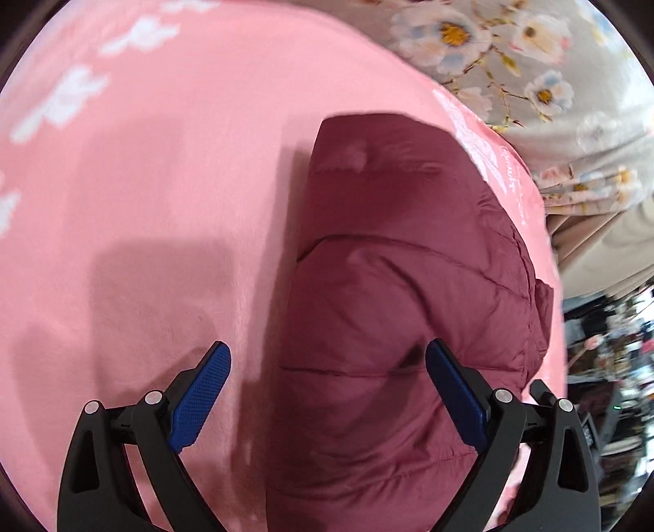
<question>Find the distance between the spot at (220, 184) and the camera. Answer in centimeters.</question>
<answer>From the viewpoint of this photo, the spot at (220, 184) is 15.7 cm away.</answer>
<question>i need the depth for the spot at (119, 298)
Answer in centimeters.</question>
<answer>In this image, the depth of the spot at (119, 298) is roughly 10.7 cm.</answer>
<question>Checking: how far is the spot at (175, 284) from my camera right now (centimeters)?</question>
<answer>Relative to the camera, the spot at (175, 284) sits at a depth of 12.6 cm.</answer>
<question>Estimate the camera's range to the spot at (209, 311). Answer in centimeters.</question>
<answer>Relative to the camera, the spot at (209, 311) sits at a depth of 13.2 cm.</answer>
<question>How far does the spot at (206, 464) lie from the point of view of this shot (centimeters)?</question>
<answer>In this image, the depth of the spot at (206, 464) is roughly 10.2 cm.</answer>
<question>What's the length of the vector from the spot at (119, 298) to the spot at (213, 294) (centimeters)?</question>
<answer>Between the spot at (119, 298) and the spot at (213, 294), the distance is 5.9 cm.</answer>
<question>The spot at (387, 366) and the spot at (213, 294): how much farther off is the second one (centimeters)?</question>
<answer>Compared with the spot at (387, 366), the spot at (213, 294) is farther from the lens by 2.8 cm.</answer>
